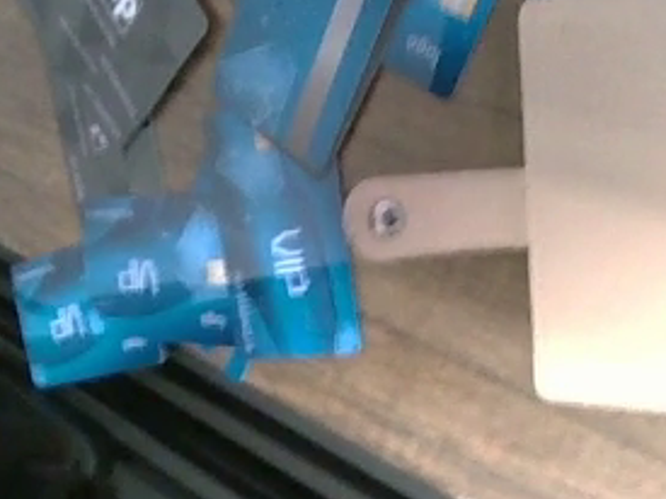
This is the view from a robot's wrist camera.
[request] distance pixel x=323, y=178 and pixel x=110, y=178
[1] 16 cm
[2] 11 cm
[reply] [2] 11 cm
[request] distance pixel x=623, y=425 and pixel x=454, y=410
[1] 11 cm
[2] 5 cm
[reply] [2] 5 cm
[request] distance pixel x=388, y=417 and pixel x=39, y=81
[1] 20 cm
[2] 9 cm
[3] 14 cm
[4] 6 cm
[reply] [1] 20 cm
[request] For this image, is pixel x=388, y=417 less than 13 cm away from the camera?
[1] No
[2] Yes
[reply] [1] No
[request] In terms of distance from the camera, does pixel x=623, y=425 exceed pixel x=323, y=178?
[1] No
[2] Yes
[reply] [1] No
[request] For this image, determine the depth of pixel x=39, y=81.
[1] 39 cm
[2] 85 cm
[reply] [1] 39 cm
